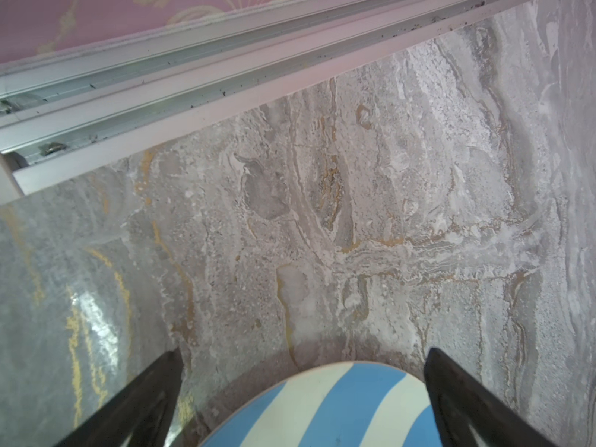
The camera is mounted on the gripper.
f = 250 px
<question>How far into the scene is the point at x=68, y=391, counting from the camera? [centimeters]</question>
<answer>~10.3 centimeters</answer>
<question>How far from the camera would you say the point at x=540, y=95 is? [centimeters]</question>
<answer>~22.0 centimeters</answer>
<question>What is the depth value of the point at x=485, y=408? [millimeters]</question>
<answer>~66 millimeters</answer>
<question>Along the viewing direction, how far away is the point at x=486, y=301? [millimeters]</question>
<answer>~185 millimeters</answer>
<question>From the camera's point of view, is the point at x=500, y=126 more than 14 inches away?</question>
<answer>no</answer>
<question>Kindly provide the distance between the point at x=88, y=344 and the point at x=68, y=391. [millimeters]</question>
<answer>~18 millimeters</answer>
